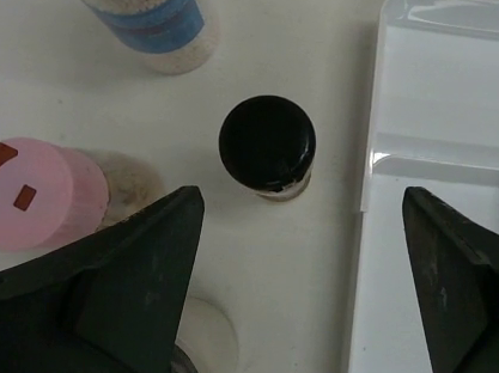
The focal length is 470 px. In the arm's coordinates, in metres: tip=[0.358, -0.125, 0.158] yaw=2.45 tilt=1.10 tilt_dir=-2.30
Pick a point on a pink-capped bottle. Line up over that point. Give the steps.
Pink-capped bottle: at (25, 194)
Spot straight below the gripper: (293, 223)
Offset right in the image ≈ -0.109 m
Offset up in the image ≈ 0.006 m
Image right, in the arm's axes = (cos(yaw), sin(yaw)) = (cos(2.45), sin(2.45)) = (-0.770, 0.638)
Image up, in the arm's axes = (-sin(yaw), cos(yaw)) = (-0.638, -0.770)
Move = offset right × image right + offset up × image up = -0.109 × (-0.770, 0.638) + 0.006 × (-0.638, -0.770) = (0.080, -0.074) m
New position = tip + move = (0.358, -0.125) + (0.080, -0.074) = (0.438, -0.199) m
Distance to move = √(0.080² + (-0.074)²) = 0.109 m
Already lined up (within 0.02 m)? 0.109 ≥ 0.02, so no
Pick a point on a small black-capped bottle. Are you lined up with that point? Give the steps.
Small black-capped bottle: at (267, 144)
Spot straight below the gripper: (293, 223)
Offset right in the image ≈ -0.013 m
Offset up in the image ≈ 0.027 m
Image right, in the arm's axes = (cos(yaw), sin(yaw)) = (cos(2.45), sin(2.45)) = (-0.770, 0.638)
Image up, in the arm's axes = (-sin(yaw), cos(yaw)) = (-0.638, -0.770)
Move = offset right × image right + offset up × image up = -0.013 × (-0.770, 0.638) + 0.027 × (-0.638, -0.770) = (-0.007, -0.029) m
New position = tip + move = (0.358, -0.125) + (-0.007, -0.029) = (0.351, -0.154) m
Distance to move = √((-0.007)² + (-0.029)²) = 0.030 m
Lined up (within 0.02 m)? 0.030 ≥ 0.02, so no
